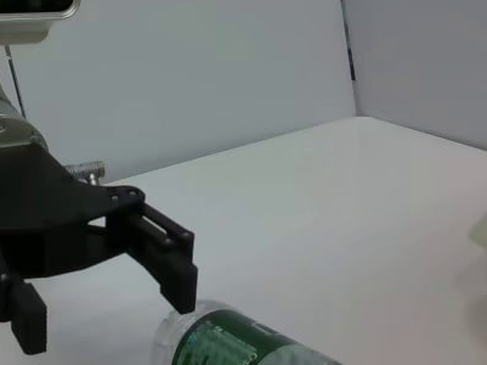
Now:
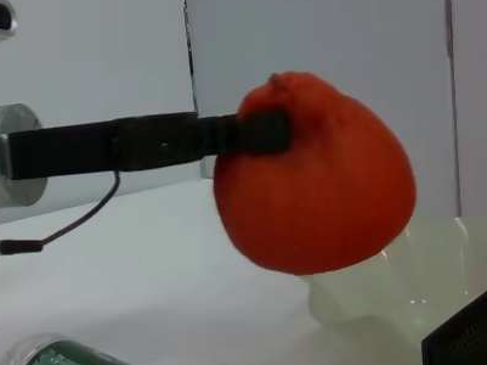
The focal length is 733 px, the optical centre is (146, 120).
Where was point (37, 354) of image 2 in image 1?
[195, 324]
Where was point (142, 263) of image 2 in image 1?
[297, 212]
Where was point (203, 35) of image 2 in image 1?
out of view
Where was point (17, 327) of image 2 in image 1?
hidden
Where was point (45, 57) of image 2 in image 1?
[186, 1]
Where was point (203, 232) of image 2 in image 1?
[361, 177]
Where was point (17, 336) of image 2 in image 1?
hidden
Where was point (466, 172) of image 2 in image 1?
out of view
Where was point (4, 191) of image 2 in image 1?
moved
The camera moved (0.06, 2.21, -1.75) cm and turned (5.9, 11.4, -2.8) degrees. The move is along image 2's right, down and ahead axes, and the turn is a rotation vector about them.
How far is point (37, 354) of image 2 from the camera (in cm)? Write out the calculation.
Match in image 1: (195, 324)
Lens distortion: small
Without the rotation = (195, 324) rotated by (-5.9, -11.4, 2.8) degrees = (35, 409)
Parallax in y = 409 - 354 = 55 px
Pixels from centre = 409 - 120 = 289 px
Depth = (focal length * move down - pixels from centre * move ahead) / parallax = (733 * 2.21 - 289 * (-1.75)) / 55 = (1619.93 - (-505.75)) / 55 = 2125.68 / 55 = 38.6 cm
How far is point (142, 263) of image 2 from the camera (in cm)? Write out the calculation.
Match in image 1: (297, 212)
Lens distortion: small
Without the rotation = (297, 212) rotated by (-5.9, -11.4, 2.8) degrees = (144, 291)
Parallax in y = 291 - 263 = 28 px
Pixels from centre = 291 - 120 = 171 px
Depth = (focal length * move down - pixels from centre * move ahead) / parallax = (733 * 2.21 - 171 * (-1.75)) / 28 = (1619.93 - (-299.25)) / 28 = 1919.18 / 28 = 68.5 cm
